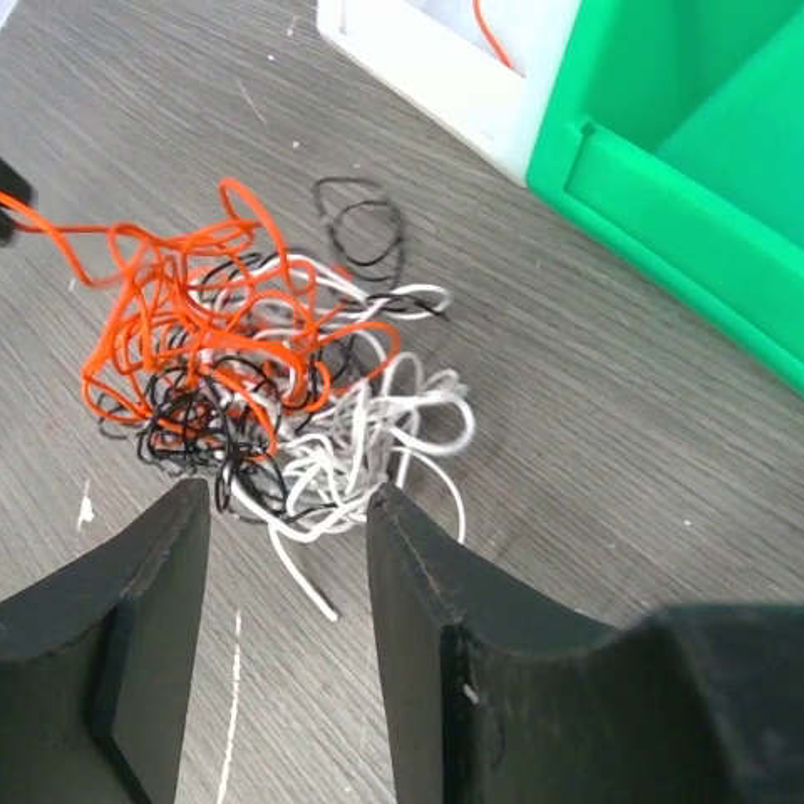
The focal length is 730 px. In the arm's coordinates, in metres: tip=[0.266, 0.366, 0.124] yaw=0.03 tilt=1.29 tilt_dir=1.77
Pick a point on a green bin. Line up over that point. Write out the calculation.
Green bin: pixel (778, 146)
Where the gripper would land: (453, 568)
Gap right in the picture ≈ 0.115 m
Gap up in the picture ≈ 0.116 m
Picture right, in the arm's axes = (cos(yaw), sin(yaw)) = (cos(0.03), sin(0.03)) = (1.000, 0.030)
Picture up, in the arm's axes = (-sin(yaw), cos(yaw)) = (-0.030, 1.000)
Move = gap right × picture right + gap up × picture up = 0.115 × (1.000, 0.030) + 0.116 × (-0.030, 1.000) = (0.112, 0.119) m
New position = tip + move = (0.266, 0.366) + (0.112, 0.119) = (0.378, 0.485) m
Length of the move = √(0.112² + 0.119²) = 0.163 m
Lined up to begin with (within 0.02 m)? 0.163 ≥ 0.02, so no
